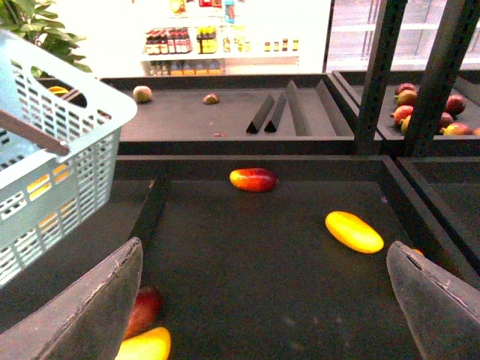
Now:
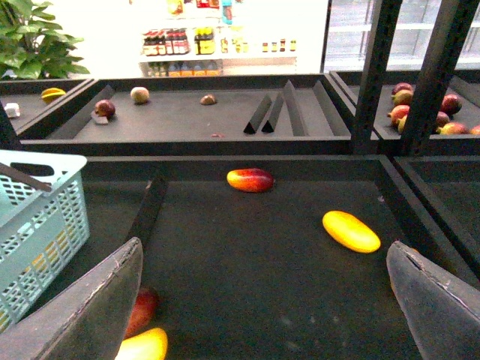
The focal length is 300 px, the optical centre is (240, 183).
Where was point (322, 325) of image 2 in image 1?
[325, 326]
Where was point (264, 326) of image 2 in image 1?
[267, 326]
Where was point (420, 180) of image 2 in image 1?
[423, 181]
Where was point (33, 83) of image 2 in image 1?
hidden
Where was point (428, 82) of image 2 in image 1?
[432, 83]
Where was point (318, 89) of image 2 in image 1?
[321, 89]
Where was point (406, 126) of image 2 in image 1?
[410, 126]
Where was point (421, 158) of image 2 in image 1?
[424, 159]
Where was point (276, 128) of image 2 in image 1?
[278, 128]
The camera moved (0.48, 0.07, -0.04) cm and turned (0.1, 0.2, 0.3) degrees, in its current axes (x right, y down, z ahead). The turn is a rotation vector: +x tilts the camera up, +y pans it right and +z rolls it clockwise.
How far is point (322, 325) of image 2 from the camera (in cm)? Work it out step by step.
In image 1: (325, 326)
Lens distortion: small
Without the rotation = (325, 326) rotated by (-0.1, -0.2, -0.3) degrees = (325, 326)
Parallax in x = 325 - 322 = 3 px, too small to triangulate
Depth by eye ≈ 49.9 cm
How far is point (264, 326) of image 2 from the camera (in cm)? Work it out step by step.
In image 1: (267, 326)
Lens distortion: small
Without the rotation = (267, 326) rotated by (-0.1, -0.2, -0.3) degrees = (267, 326)
Parallax in x = 267 - 264 = 3 px, too small to triangulate
Depth by eye ≈ 49.9 cm
